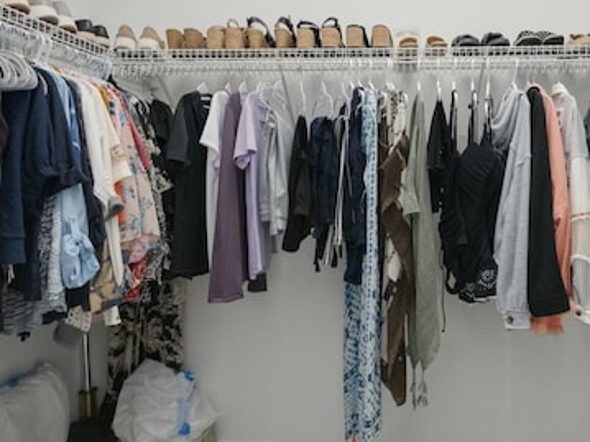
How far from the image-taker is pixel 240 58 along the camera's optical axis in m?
2.14

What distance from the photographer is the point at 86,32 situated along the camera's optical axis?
207 cm

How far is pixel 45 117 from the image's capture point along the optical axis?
142cm

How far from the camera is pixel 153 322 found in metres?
2.49

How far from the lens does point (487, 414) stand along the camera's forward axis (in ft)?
7.55

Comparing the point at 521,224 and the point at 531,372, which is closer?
the point at 521,224

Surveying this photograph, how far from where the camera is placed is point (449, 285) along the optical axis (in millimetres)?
2073

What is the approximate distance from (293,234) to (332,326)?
0.65m

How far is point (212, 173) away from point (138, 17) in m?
1.09

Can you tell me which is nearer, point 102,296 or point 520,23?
point 102,296

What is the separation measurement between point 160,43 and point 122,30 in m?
0.16

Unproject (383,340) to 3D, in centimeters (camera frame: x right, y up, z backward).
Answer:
(36, -47, -203)

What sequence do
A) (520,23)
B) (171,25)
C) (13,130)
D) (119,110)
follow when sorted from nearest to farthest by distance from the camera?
(13,130) < (119,110) < (520,23) < (171,25)

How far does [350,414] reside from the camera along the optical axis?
2139mm

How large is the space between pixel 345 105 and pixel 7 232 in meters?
1.19

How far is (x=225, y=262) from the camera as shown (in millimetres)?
1969

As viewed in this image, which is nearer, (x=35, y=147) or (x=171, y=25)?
(x=35, y=147)

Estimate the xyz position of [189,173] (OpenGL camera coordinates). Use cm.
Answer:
(-39, 19, -204)

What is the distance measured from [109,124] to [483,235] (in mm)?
1292

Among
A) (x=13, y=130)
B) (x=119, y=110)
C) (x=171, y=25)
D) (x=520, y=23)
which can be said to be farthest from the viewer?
(x=171, y=25)

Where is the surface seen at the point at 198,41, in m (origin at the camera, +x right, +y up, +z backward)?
(-0.40, 0.76, -2.17)

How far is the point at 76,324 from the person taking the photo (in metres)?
1.63

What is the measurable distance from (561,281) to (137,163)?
1.46 metres
